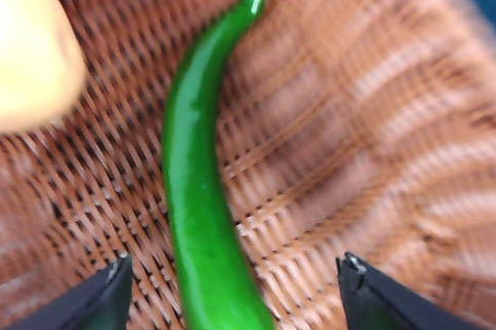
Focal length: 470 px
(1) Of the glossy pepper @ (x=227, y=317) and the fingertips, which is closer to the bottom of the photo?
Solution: The glossy pepper @ (x=227, y=317).
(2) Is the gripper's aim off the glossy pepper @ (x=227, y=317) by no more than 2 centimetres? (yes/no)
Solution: No.
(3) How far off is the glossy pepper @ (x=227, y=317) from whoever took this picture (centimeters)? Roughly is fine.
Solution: 17
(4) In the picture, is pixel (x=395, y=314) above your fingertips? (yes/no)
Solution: No.
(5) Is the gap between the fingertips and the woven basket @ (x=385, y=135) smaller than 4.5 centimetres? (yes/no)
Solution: No.
